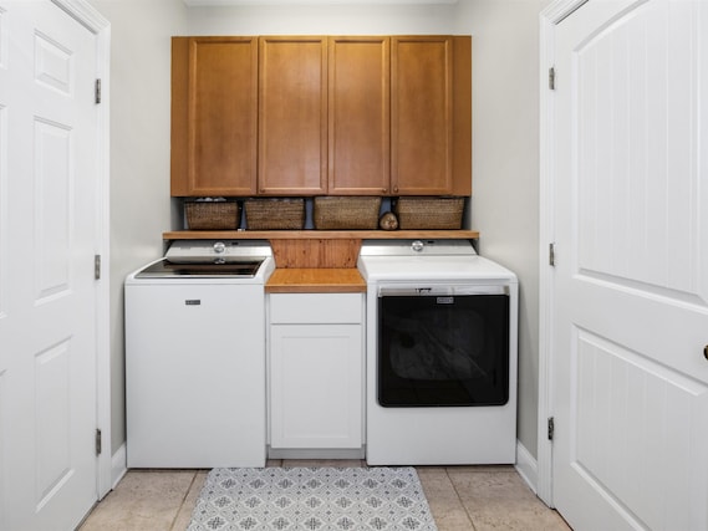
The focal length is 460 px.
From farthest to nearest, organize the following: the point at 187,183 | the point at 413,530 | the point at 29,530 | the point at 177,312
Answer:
the point at 187,183 → the point at 177,312 → the point at 413,530 → the point at 29,530

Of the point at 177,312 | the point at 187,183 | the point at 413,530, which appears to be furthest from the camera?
the point at 187,183

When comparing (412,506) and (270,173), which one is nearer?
(412,506)

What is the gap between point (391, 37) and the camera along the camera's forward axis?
270 cm

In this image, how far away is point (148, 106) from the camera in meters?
2.31

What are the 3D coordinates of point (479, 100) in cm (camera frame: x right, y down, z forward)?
(69, -92, 255)

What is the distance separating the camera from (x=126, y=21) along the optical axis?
2022mm

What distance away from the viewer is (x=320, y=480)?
6.66ft

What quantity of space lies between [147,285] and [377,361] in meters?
1.09

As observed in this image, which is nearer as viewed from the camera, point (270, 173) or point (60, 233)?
point (60, 233)

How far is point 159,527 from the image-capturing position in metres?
1.72

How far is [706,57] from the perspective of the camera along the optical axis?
109 centimetres

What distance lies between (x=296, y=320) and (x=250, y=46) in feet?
5.46

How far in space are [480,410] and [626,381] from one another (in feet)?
2.74

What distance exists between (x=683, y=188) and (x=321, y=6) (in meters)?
2.51

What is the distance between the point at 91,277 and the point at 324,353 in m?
1.02

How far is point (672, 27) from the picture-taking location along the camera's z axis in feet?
3.91

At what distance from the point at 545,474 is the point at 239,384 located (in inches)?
53.2

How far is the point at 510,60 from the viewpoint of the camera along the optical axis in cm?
216

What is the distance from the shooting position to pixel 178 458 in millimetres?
2092

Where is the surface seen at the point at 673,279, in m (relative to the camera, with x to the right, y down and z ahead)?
(0.83, 0.04, 1.21)

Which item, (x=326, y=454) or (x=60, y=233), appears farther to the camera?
(x=326, y=454)

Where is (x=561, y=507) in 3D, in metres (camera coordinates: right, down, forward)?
(0.80, 0.94, 1.79)
